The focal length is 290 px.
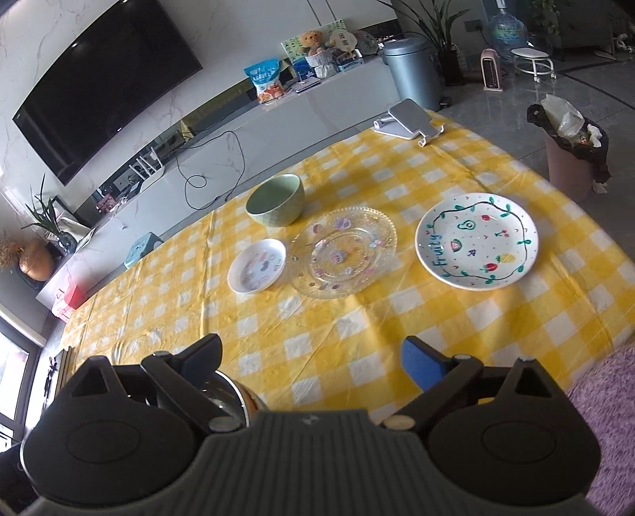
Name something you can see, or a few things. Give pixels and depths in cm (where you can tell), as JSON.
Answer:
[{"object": "small white plate", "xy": [257, 266], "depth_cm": 43.3}, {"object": "white painted plate", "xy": [476, 242], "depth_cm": 29.7}, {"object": "grey phone stand", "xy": [409, 123], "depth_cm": 46.0}, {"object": "glass plate", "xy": [343, 252]}, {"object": "orange outer wall", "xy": [248, 401]}, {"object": "purple rug", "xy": [595, 397]}]

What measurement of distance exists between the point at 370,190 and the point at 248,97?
150.2 centimetres

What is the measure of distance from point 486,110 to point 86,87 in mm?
2173

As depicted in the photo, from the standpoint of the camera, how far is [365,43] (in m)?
1.343

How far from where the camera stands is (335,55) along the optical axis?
1.345 m

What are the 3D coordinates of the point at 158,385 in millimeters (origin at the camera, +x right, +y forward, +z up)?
(-43, 71, -33)

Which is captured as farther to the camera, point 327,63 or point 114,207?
point 114,207

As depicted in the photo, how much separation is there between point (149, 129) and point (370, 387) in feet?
6.107

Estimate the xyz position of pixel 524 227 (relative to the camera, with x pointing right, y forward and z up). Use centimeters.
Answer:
(24.0, 27.3, 4.5)

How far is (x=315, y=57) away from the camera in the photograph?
1.321 metres

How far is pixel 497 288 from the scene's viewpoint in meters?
0.249

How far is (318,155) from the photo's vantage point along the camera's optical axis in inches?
23.10

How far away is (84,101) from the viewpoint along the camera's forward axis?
1.133m

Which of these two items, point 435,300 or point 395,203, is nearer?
point 435,300

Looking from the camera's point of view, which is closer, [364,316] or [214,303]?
[364,316]

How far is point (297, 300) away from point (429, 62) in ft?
4.667

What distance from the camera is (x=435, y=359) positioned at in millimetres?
98

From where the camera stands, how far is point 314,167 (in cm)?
55.7
